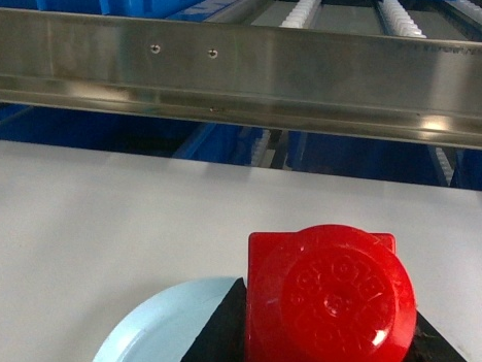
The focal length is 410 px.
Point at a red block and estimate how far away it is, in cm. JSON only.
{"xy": [333, 305], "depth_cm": 6.9}
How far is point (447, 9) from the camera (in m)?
0.797
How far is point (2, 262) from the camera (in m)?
0.396
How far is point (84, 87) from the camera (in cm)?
43.0
